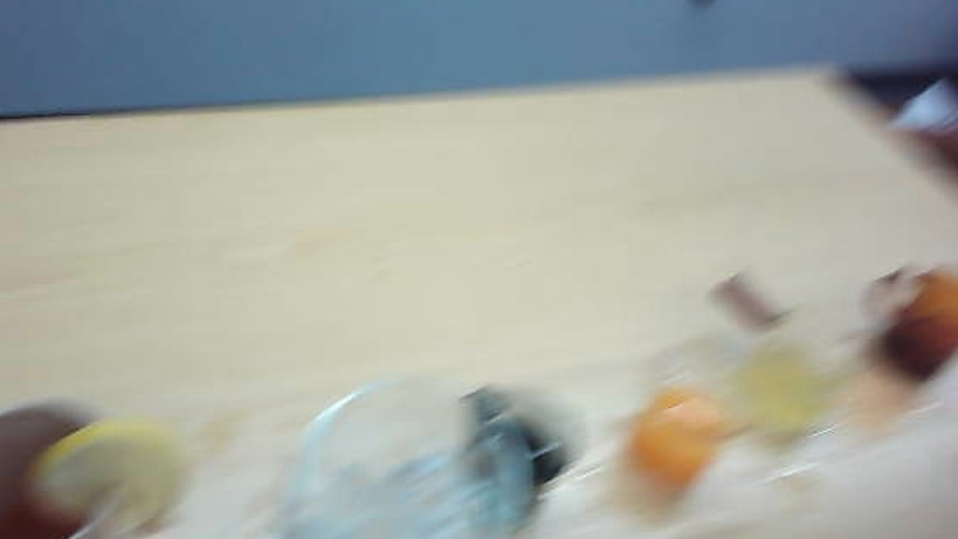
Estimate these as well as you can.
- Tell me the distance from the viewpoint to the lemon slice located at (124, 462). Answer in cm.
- Around 32.6cm
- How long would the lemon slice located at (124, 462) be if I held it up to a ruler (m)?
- Around 0.057m
